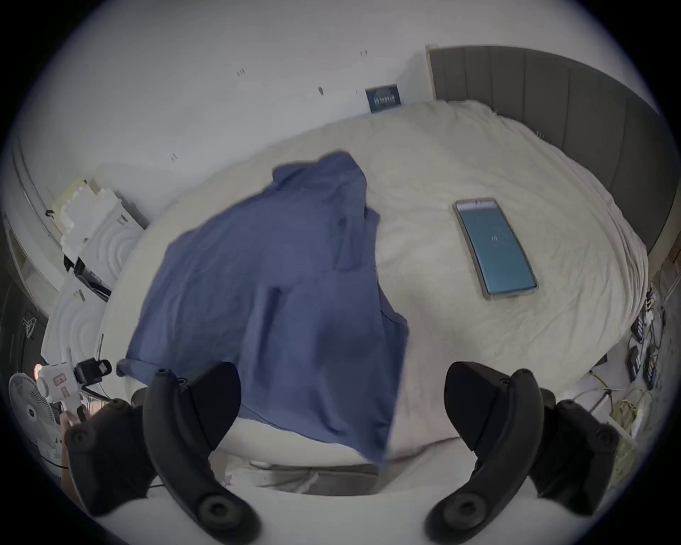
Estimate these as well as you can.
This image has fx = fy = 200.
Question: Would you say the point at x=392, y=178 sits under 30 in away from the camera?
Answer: yes

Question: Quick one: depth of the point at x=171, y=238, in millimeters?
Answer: 567

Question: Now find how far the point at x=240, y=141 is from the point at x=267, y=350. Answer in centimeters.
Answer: 117.3

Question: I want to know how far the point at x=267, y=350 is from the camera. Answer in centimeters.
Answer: 22.8

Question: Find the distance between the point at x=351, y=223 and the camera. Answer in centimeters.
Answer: 27.3

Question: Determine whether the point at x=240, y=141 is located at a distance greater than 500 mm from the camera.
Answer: yes

